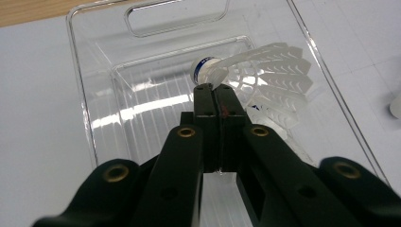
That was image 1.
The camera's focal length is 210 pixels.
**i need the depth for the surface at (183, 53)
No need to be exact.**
22 cm

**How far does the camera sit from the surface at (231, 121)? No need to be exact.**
9 cm

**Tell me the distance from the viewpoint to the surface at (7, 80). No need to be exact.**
20 cm

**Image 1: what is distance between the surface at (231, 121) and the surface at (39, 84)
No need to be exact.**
21 cm

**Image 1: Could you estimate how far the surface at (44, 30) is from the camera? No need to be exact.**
22 cm

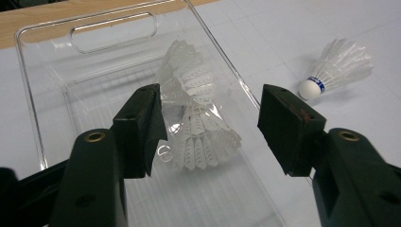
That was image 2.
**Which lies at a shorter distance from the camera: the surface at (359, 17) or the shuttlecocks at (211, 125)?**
The shuttlecocks at (211, 125)

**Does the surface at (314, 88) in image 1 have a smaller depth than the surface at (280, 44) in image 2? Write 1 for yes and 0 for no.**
1

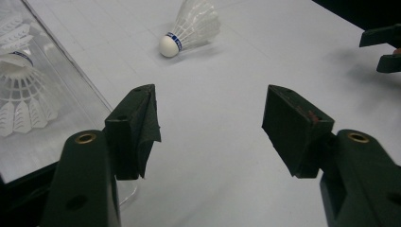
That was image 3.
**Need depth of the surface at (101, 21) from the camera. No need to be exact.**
28 cm

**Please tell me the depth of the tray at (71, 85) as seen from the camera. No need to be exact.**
21 cm

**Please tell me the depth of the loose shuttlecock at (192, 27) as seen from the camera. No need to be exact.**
25 cm

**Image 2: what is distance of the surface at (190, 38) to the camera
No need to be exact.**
29 cm

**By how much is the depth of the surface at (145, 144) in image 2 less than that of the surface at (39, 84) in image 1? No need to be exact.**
11 cm

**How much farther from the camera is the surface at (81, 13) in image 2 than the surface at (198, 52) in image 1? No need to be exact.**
9 cm

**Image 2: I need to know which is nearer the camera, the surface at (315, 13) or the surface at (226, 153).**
The surface at (226, 153)

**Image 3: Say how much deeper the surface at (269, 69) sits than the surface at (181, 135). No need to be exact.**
9 cm

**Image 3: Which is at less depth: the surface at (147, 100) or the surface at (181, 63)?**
The surface at (147, 100)

